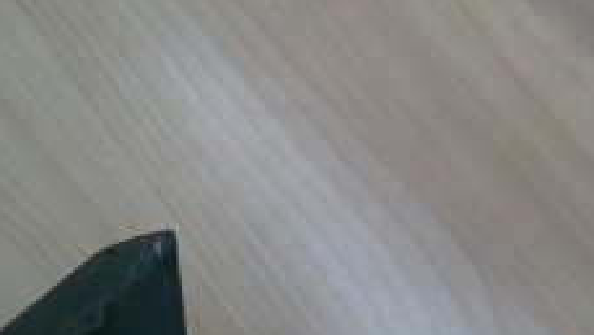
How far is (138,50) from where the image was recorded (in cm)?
24.8

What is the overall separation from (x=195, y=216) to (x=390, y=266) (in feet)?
0.24

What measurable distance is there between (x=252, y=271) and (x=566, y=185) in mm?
133

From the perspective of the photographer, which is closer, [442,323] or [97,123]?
[442,323]

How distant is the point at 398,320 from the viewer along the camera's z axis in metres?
0.20

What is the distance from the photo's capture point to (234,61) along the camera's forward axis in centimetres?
24.7

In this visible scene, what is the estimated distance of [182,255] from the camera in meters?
0.21

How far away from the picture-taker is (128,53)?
24.8 centimetres

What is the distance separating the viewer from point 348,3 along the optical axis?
26.5 centimetres

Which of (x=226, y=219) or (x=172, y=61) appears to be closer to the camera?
(x=226, y=219)

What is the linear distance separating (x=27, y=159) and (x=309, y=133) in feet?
0.34

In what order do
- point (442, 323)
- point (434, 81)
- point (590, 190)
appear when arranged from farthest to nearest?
point (434, 81) → point (590, 190) → point (442, 323)

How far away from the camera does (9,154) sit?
0.22 meters

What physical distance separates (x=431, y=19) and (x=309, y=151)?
0.09 m

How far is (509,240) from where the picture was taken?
0.690 feet

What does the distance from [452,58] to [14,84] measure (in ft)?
0.59

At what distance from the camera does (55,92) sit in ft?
0.78

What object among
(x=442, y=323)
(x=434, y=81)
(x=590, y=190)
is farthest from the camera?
(x=434, y=81)

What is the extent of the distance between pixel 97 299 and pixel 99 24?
0.20 metres

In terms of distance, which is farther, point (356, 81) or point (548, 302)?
point (356, 81)

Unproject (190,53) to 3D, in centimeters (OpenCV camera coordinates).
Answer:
(-4.3, -4.7, 24.8)

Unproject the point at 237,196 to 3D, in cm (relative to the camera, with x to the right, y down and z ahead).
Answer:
(-2.2, 1.1, 21.7)

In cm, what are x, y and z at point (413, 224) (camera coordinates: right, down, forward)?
(4.5, 2.2, 21.3)
